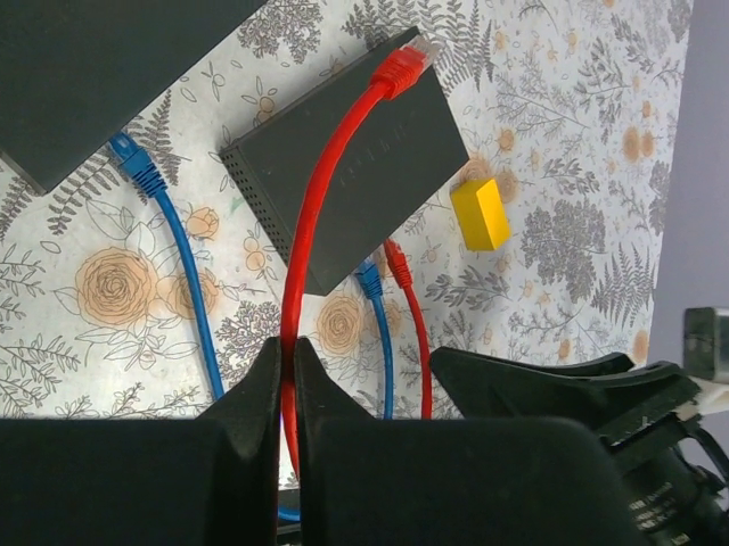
Prompt: How wide is the yellow block from the gripper's point of view? Report lengths in mm.
Response: 34

Prompt: Estimate the camera's range to the yellow block. Report lengths in mm.
Response: 362

Prompt: Let me know the length of the yellow block. Report lengths in mm.
Response: 56

